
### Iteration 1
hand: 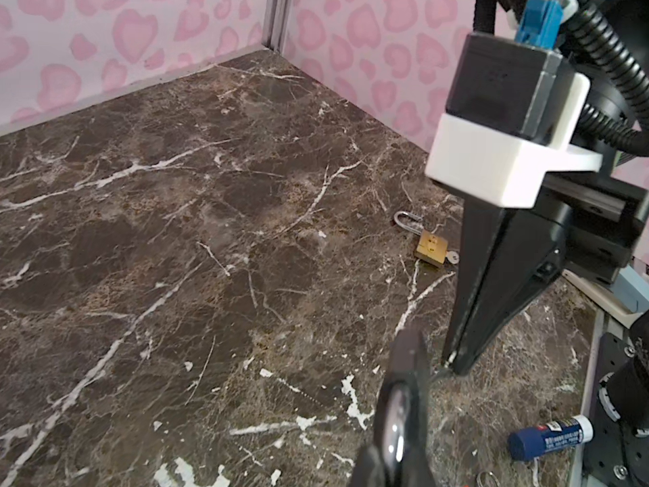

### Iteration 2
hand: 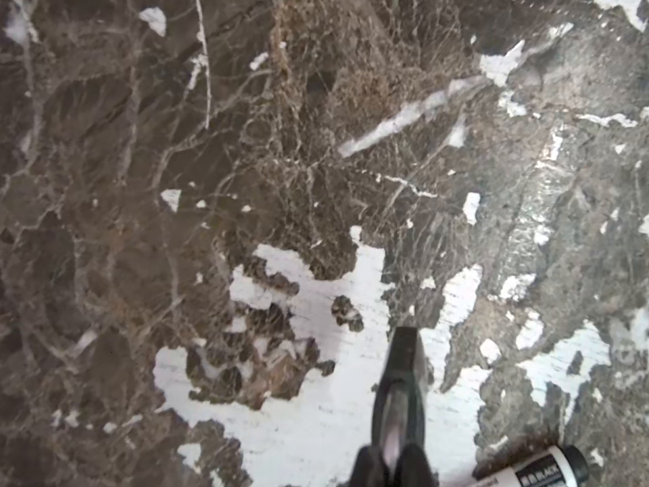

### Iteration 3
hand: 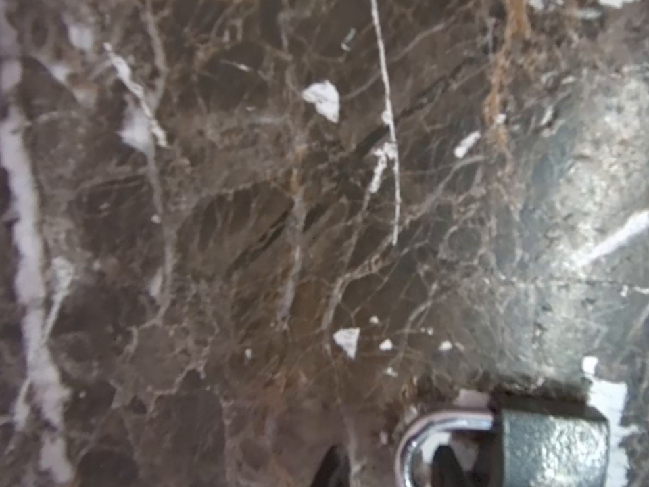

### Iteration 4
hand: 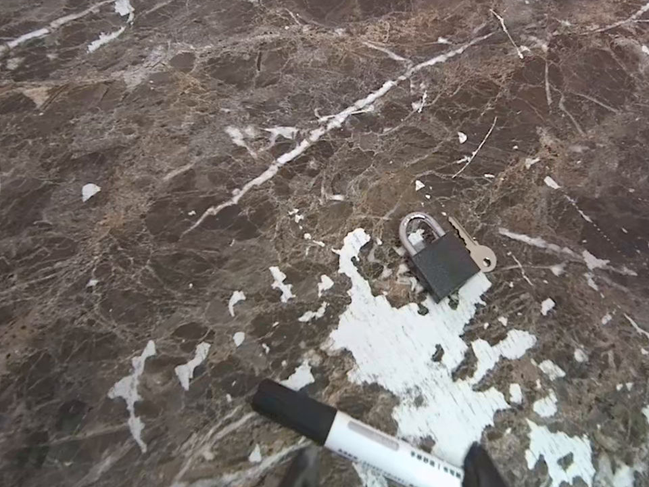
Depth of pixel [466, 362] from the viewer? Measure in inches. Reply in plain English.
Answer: Pixel [466, 362] lies at roughly 9.6 in from the camera.
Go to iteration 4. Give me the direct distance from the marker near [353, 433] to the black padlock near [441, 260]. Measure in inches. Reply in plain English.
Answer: Measured in 3D, the distance from the marker near [353, 433] to the black padlock near [441, 260] is 3.8 in.
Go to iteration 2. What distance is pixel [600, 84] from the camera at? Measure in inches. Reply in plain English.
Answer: In camera coordinates, pixel [600, 84] has a depth of 6.0 in.
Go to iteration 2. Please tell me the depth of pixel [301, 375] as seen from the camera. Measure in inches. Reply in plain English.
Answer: Pixel [301, 375] lies at roughly 6.8 in from the camera.
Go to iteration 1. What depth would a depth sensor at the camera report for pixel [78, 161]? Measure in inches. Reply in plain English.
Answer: The camera is separated from pixel [78, 161] by 22.5 in.
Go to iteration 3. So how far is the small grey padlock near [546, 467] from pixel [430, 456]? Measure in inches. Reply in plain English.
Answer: Measured in 3D, the distance from the small grey padlock near [546, 467] to pixel [430, 456] is 1.1 in.
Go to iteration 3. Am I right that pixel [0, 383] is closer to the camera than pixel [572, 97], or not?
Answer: no
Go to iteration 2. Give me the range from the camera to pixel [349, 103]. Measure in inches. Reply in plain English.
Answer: The range from the camera to pixel [349, 103] is 6.0 in.
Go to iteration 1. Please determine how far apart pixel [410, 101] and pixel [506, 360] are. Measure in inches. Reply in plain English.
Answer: Pixel [506, 360] lies at a distance from pixel [410, 101] of about 19.5 in.
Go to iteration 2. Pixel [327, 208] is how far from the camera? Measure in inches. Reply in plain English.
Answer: Pixel [327, 208] appears at a camera distance of 6.3 in.
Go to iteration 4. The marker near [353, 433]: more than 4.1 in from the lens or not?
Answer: yes
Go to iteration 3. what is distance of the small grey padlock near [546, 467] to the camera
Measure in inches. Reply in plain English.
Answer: The small grey padlock near [546, 467] appears at a camera distance of 4.1 in.
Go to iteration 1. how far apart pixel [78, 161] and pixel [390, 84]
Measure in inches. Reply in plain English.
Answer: Pixel [78, 161] and pixel [390, 84] are 20.6 in apart.
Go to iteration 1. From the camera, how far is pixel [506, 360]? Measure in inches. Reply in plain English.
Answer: The photo places pixel [506, 360] at a depth of 20.4 in.
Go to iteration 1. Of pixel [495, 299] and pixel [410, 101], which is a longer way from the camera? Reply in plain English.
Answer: Between pixel [495, 299] and pixel [410, 101], the object deeper in the scene is pixel [410, 101].
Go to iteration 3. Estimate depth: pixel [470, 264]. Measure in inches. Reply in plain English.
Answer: The distance from the camera to pixel [470, 264] comes out to 4.1 in.
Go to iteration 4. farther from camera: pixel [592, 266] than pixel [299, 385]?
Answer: yes
